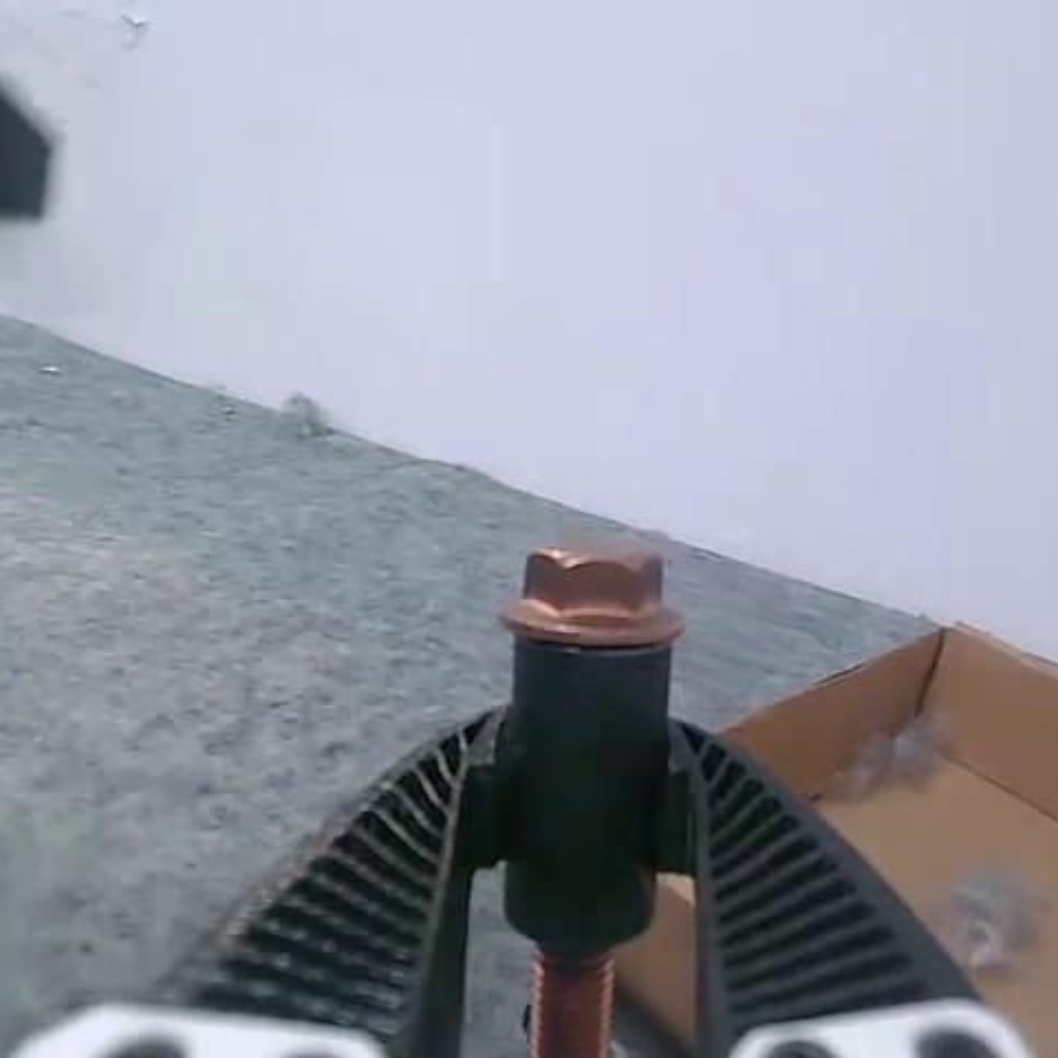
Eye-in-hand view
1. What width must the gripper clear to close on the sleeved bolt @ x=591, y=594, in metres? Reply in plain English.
The real width of the sleeved bolt @ x=591, y=594 is roughly 0.011 metres.
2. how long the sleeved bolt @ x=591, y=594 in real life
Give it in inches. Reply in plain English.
At its longest, the sleeved bolt @ x=591, y=594 measures roughly 0.7 inches.
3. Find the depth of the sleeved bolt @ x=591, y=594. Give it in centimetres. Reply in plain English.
The sleeved bolt @ x=591, y=594 sits 11.5 centimetres from the camera.
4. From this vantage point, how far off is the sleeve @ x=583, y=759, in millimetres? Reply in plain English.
The sleeve @ x=583, y=759 appears at a camera distance of 116 millimetres.
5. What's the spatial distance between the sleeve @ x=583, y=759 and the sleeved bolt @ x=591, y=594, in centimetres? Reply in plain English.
A straight line from the sleeve @ x=583, y=759 to the sleeved bolt @ x=591, y=594 would be 1.9 centimetres long.
